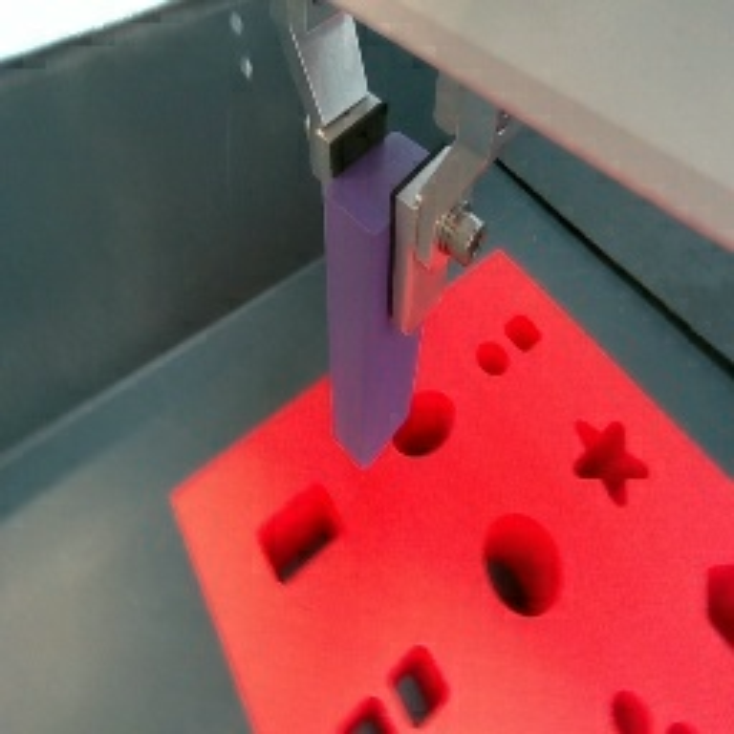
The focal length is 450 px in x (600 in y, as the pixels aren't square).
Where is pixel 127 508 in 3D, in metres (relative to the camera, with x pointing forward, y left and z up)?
(0.265, 0.138, -0.064)

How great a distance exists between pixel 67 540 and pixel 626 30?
0.997 ft

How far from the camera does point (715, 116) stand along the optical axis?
2.25 inches

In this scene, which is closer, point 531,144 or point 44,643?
point 44,643

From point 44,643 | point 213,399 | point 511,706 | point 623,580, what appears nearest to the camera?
point 511,706

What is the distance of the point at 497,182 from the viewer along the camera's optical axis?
408 millimetres

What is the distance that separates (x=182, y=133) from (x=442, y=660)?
0.851ft

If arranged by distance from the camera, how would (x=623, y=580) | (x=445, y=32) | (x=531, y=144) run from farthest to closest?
(x=531, y=144)
(x=623, y=580)
(x=445, y=32)

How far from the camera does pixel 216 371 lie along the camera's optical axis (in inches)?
12.22

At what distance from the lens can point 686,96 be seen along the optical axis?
0.191 feet

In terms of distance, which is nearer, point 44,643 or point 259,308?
point 44,643

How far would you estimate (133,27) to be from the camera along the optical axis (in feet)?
0.795

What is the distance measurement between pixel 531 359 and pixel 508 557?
0.271 ft

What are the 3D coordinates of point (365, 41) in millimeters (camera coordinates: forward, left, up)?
(316, -5, 174)

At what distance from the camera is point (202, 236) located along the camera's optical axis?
0.987 ft

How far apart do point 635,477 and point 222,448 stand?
9.27 inches

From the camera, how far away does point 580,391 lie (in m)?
0.243

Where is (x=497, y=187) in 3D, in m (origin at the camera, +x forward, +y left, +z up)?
(0.403, -0.125, 0.121)

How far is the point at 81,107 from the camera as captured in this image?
23.9 cm

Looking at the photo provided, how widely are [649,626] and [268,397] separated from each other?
0.227 meters

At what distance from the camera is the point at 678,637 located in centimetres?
18.7

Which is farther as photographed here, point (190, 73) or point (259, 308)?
point (259, 308)

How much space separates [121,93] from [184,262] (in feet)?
0.272
